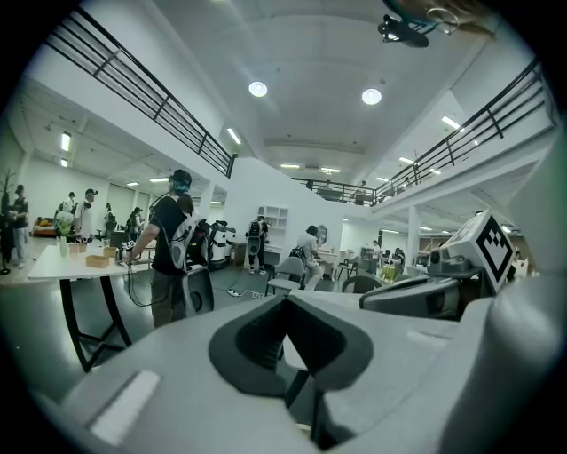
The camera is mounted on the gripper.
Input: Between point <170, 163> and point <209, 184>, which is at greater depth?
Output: point <209, 184>
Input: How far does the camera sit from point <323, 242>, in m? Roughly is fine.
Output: 3.7
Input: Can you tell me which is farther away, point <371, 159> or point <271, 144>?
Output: point <271, 144>
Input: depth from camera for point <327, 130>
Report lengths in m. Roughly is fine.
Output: 4.7
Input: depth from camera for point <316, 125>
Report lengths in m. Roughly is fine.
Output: 4.7
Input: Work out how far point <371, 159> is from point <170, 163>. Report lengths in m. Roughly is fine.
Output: 7.3
